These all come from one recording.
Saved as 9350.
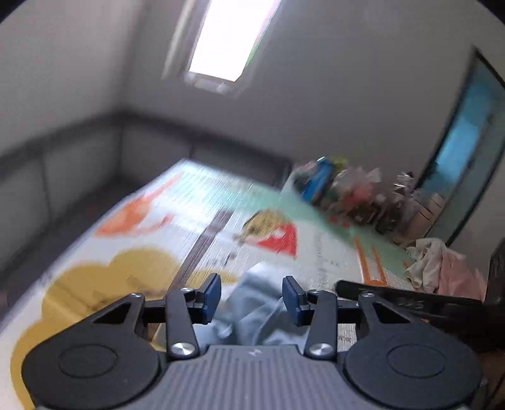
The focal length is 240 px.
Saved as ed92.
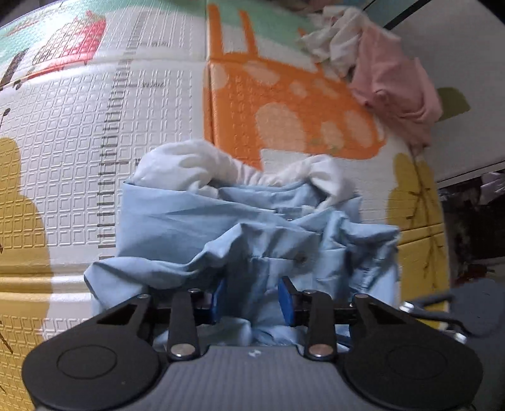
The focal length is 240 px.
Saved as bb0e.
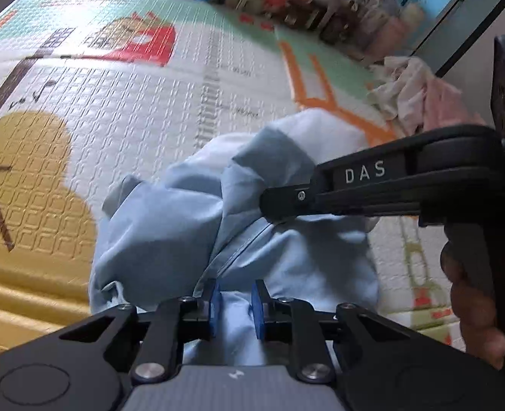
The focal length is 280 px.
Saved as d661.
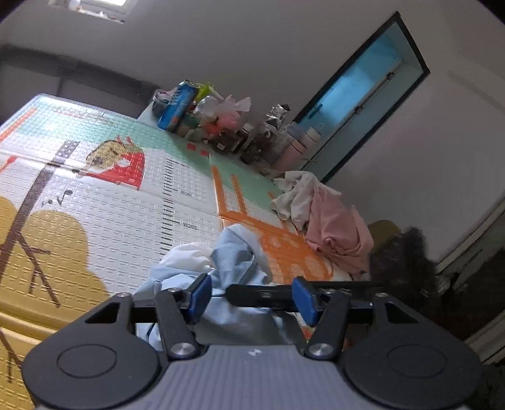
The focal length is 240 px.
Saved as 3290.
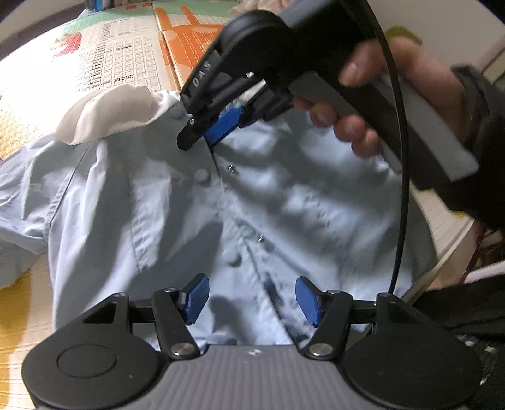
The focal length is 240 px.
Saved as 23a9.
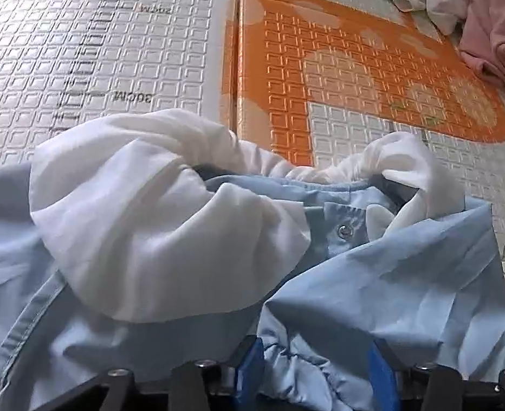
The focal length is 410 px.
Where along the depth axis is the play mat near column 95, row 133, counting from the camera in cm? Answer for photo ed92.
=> roughly 19.9 cm
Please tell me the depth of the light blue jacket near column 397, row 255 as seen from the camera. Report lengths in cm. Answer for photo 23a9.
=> roughly 20.1 cm
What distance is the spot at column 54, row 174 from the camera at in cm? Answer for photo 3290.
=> roughly 15.7 cm
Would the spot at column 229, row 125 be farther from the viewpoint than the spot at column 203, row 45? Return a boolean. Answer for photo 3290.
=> false
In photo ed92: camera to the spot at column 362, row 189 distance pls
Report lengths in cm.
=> roughly 33.9 cm
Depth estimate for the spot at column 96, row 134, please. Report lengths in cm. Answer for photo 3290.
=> roughly 14.9 cm
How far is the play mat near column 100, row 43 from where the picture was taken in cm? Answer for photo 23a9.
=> roughly 28.6 cm
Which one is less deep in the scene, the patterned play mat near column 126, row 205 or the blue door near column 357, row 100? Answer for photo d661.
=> the patterned play mat
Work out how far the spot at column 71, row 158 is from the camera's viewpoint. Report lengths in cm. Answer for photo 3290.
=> roughly 16.5 cm
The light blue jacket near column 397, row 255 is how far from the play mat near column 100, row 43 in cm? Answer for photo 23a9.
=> roughly 26.5 cm
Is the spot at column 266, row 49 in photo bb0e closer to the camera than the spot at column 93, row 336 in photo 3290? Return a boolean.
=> false
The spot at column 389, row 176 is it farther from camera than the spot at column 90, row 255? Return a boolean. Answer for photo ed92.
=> true
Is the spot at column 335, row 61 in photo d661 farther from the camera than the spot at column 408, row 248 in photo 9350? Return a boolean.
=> true
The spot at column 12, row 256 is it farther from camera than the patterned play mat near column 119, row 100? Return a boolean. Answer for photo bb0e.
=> false
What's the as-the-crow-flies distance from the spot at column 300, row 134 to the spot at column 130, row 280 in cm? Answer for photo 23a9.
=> roughly 17.2 cm
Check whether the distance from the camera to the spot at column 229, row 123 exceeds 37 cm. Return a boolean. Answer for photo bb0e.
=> false
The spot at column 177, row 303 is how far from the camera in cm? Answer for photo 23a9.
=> roughly 17.7 cm
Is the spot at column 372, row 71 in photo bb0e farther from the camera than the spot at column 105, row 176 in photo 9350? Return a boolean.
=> false
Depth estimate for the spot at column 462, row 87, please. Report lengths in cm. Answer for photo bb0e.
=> roughly 129.5 cm
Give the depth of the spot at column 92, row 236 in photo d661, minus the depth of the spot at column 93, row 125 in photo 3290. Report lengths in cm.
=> 13.4 cm
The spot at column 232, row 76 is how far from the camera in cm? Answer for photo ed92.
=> roughly 28.2 cm
